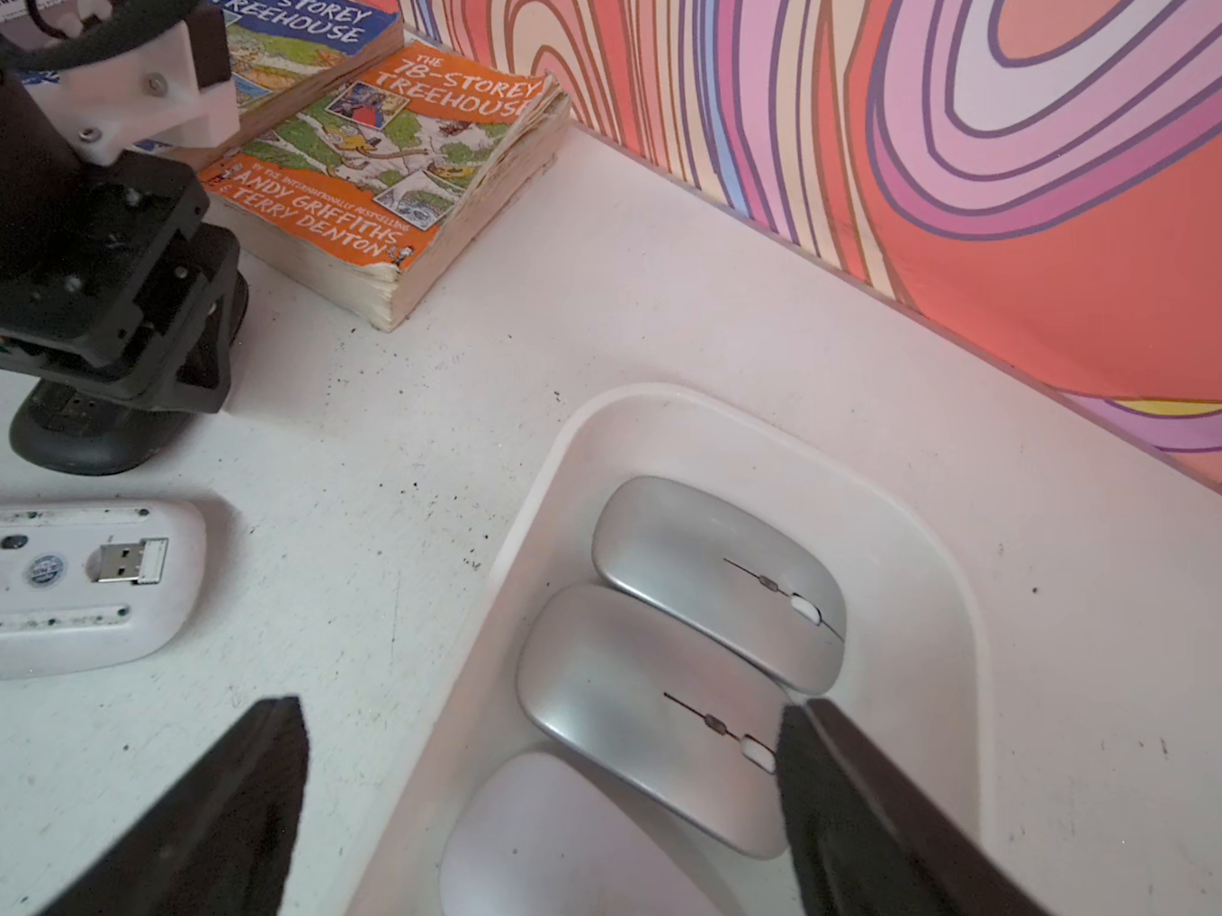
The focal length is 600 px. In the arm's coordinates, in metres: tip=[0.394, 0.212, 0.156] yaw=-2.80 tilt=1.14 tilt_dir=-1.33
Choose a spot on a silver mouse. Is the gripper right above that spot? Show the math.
Silver mouse: at (683, 551)
Spot straight below the gripper: (472, 818)
Offset right in the image ≈ 0.083 m
Offset up in the image ≈ 0.094 m
Image right, in the arm's axes = (cos(yaw), sin(yaw)) = (cos(-2.80), sin(-2.80)) = (-0.942, -0.335)
Image up, in the arm's axes = (-sin(yaw), cos(yaw)) = (0.335, -0.942)
Move = offset right * image right + offset up * image up = 0.083 * (-0.942, -0.335) + 0.094 * (0.335, -0.942) = (-0.047, -0.116) m
New position = tip + move = (0.394, 0.212) + (-0.047, -0.116) = (0.347, 0.096) m
Length of the move = sqrt((-0.047)^2 + (-0.116)^2) = 0.125 m
Lined up (within 0.02 m)? 0.125 >= 0.02, so no
